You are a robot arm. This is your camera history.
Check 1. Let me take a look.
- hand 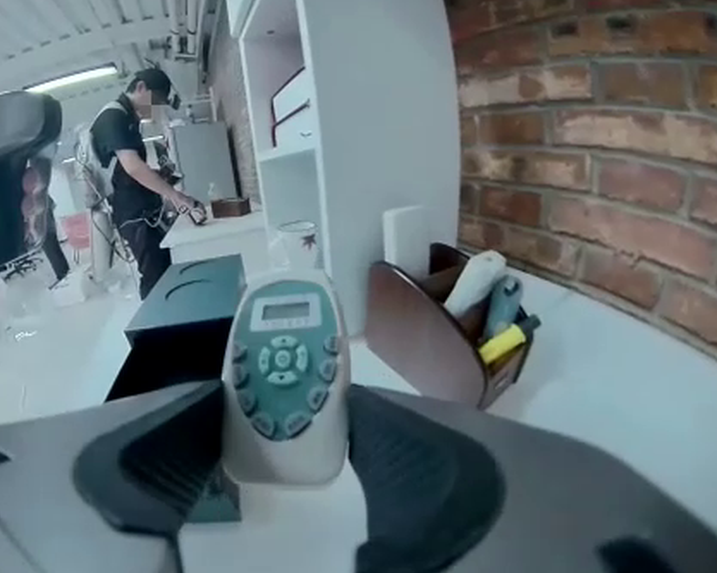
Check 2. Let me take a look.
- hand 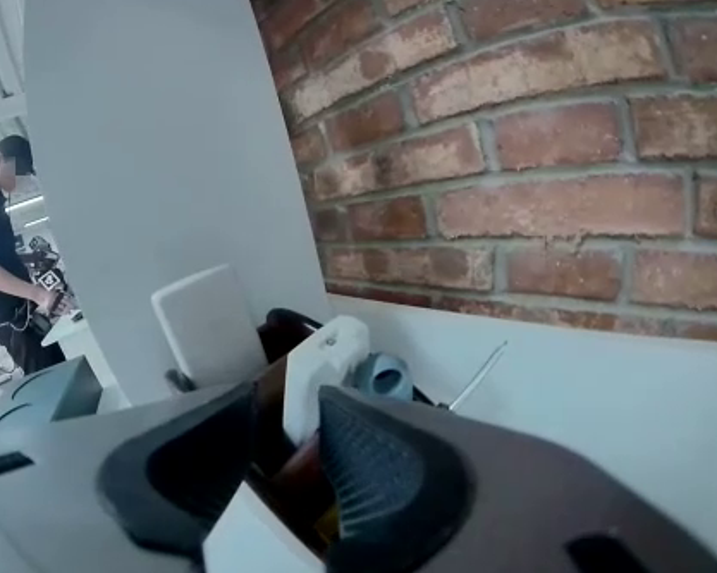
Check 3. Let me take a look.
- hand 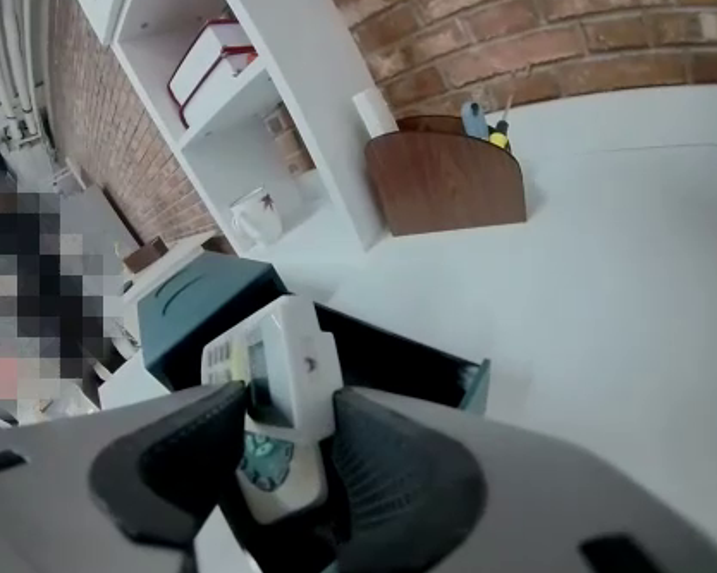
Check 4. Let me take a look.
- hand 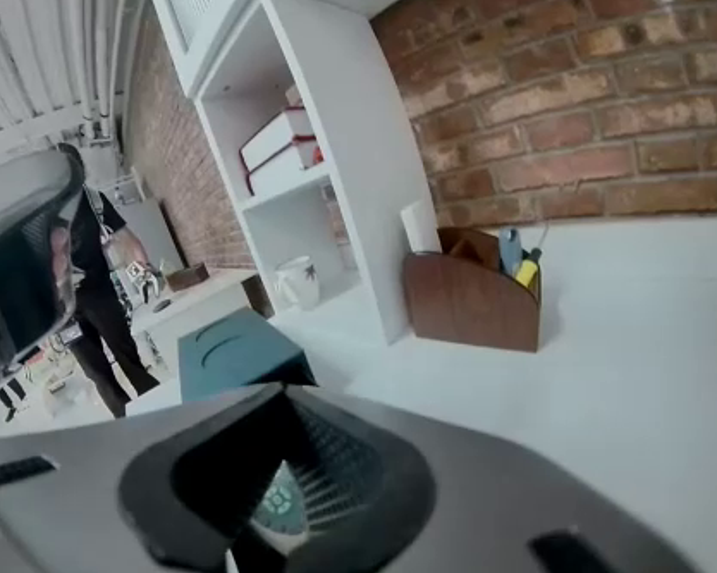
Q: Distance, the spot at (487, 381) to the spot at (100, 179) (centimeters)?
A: 415.2
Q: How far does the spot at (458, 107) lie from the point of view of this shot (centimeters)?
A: 42.4
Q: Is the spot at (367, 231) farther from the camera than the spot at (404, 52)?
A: no
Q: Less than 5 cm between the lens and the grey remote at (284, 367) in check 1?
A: no
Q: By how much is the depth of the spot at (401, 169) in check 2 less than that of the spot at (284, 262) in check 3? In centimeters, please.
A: 11.7
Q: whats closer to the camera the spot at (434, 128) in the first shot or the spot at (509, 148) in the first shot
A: spot at (434, 128) in the first shot
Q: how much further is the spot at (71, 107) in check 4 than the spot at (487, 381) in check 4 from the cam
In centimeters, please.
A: 97.1
